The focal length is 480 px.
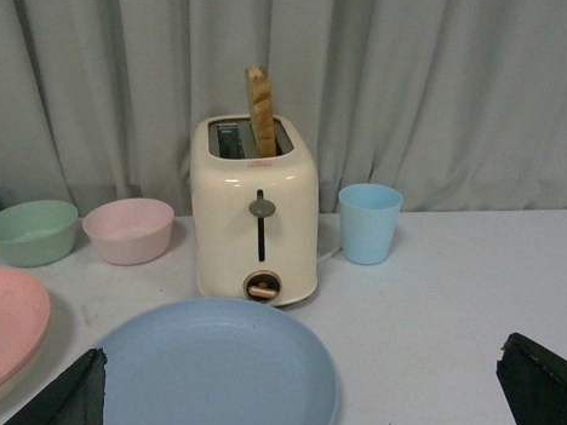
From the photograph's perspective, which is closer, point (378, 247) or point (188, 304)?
point (188, 304)

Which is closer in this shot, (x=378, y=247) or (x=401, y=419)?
(x=401, y=419)

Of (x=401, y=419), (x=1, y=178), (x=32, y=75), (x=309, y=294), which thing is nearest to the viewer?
(x=401, y=419)

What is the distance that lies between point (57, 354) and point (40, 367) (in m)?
0.022

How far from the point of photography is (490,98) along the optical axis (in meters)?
0.653

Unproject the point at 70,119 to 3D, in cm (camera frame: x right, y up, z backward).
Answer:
(-28.2, 12.4, -62.6)

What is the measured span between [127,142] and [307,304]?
0.332 meters

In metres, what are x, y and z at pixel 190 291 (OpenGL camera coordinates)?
(-0.109, -0.093, -0.556)

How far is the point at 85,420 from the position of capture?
0.271 feet

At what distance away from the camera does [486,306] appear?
1.789 ft

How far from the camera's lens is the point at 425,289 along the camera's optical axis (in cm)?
57.0

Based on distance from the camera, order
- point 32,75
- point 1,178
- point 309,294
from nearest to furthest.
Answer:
point 309,294, point 32,75, point 1,178

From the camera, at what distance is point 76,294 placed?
21.47 inches

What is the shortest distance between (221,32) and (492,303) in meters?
0.443

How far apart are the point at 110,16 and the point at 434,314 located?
1.661 ft

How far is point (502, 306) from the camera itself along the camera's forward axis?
1.792 ft

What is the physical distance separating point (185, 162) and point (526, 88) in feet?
1.493

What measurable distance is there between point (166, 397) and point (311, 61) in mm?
418

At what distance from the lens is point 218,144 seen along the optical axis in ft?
1.775

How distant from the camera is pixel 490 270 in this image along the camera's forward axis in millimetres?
610

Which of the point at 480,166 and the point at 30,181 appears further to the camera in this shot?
the point at 480,166

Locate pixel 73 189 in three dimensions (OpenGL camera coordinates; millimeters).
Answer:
(-305, 34, -680)

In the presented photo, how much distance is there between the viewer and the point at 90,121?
0.630 metres
